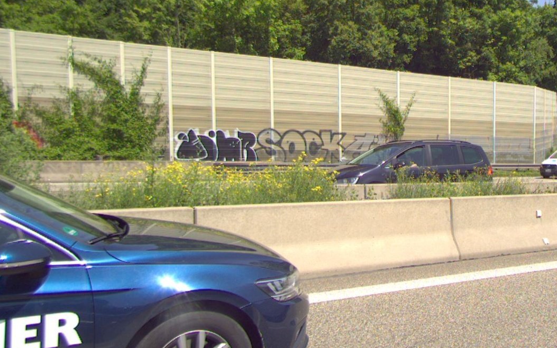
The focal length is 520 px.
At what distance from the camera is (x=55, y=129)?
78.0 feet

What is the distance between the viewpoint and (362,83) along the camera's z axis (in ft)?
95.6

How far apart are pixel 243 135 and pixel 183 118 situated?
3.02m

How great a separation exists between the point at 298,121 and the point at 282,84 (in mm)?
2040

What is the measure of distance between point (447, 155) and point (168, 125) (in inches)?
620

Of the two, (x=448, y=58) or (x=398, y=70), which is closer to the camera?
(x=398, y=70)

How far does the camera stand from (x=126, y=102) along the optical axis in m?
24.7

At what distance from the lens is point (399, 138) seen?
30473 mm

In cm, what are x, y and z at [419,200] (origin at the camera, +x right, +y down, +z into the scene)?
(191, 35, 688)

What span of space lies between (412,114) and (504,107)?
8021 millimetres

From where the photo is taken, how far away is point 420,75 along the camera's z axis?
101ft

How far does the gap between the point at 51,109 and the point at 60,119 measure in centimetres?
52

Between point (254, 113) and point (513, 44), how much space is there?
23.6 metres

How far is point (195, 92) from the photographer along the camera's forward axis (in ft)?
84.3

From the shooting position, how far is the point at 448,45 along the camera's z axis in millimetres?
34649

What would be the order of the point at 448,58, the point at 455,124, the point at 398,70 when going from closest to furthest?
the point at 398,70
the point at 455,124
the point at 448,58

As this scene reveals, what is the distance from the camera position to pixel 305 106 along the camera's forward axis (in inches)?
1100

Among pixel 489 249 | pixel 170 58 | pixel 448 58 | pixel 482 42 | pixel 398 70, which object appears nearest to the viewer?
pixel 489 249

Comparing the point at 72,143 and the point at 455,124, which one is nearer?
the point at 72,143

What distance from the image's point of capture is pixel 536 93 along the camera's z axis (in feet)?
118

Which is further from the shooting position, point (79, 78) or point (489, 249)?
point (79, 78)

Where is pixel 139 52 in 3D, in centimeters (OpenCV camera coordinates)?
(-609, -528, 2465)

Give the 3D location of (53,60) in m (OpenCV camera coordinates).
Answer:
(-9.25, -4.59, 23.56)
